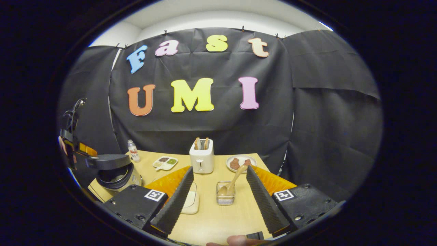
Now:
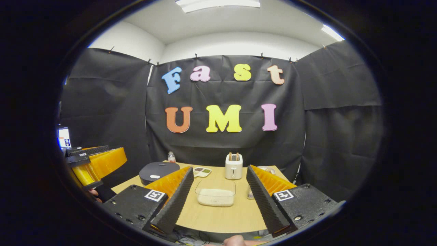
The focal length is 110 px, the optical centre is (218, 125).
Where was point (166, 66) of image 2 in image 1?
[133, 47]
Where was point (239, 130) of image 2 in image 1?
[211, 108]
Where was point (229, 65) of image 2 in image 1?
[201, 37]
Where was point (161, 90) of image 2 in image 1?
[125, 71]
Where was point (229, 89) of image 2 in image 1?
[199, 61]
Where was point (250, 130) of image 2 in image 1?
[224, 108]
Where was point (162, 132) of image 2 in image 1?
[125, 117]
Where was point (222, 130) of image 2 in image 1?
[189, 108]
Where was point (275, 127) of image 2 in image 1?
[256, 105]
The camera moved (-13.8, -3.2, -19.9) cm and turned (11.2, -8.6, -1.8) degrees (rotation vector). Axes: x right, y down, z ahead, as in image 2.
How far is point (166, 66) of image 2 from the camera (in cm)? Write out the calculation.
In image 1: (133, 47)
Lens distortion: too large to triangulate
Depth by eye ≈ 110.3 cm
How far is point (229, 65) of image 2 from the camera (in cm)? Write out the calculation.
In image 1: (201, 37)
Lens distortion: too large to triangulate
Depth by eye ≈ 114.8 cm
